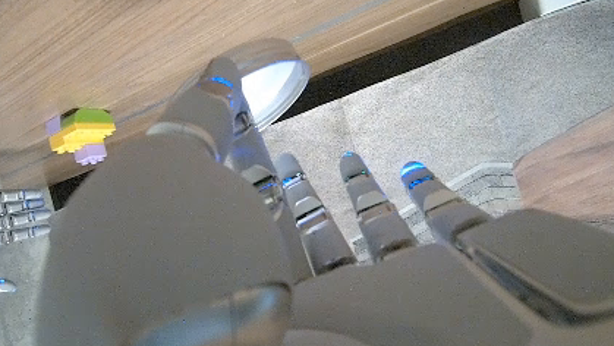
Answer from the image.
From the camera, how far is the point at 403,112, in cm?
61.4 cm.

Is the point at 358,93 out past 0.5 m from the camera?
Yes.

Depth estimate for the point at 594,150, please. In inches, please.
22.0 in.

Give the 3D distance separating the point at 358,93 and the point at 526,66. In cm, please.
25.2 cm.

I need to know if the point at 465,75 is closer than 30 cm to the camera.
No.

